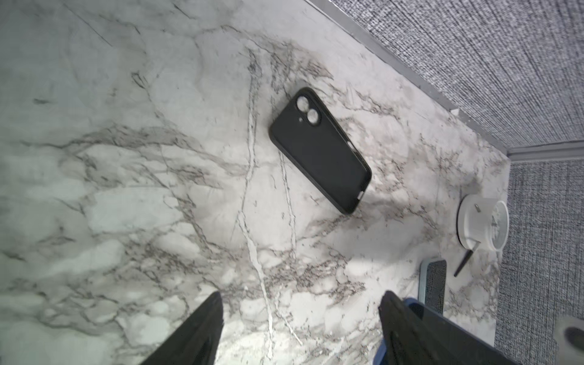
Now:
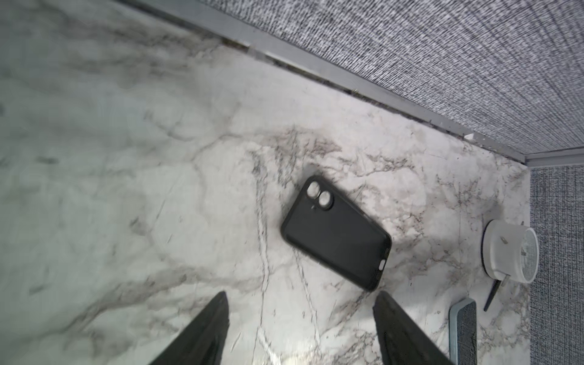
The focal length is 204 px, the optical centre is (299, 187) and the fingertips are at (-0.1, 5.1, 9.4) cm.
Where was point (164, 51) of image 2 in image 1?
out of view
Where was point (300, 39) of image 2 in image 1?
out of view
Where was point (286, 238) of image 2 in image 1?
[274, 139]
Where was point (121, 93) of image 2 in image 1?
out of view
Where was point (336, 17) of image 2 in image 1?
out of view
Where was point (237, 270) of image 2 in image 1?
[225, 152]
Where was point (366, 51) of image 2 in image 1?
out of view
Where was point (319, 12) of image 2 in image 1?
out of view
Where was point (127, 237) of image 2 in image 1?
[127, 85]
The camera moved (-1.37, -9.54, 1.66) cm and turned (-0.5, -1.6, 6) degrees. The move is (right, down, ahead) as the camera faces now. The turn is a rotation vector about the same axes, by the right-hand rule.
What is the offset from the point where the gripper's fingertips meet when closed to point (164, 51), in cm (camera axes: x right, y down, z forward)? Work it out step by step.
Same point in image 1: out of view, so can't triangulate
Estimated depth ≈ 15.9 cm
Right of the camera ≈ -10.6 cm
Down from the camera ≈ -9.9 cm
Offset = (right, down, depth) - fingertips = (-10.6, -9.9, 15.9) - (-0.1, 5.1, 9.4) = (-10.5, -15.0, 6.5) cm
Is that point where the fingertips would close? no
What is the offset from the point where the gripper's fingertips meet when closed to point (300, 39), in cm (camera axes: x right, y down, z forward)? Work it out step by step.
Same point in image 1: out of view, so can't triangulate
Estimated depth ≈ 22.8 cm
Right of the camera ≈ 0.1 cm
Down from the camera ≈ -15.4 cm
Offset = (right, down, depth) - fingertips = (0.1, -15.4, 22.8) - (-0.1, 5.1, 9.4) = (0.2, -20.5, 13.4) cm
Is that point where the fingertips would close? no
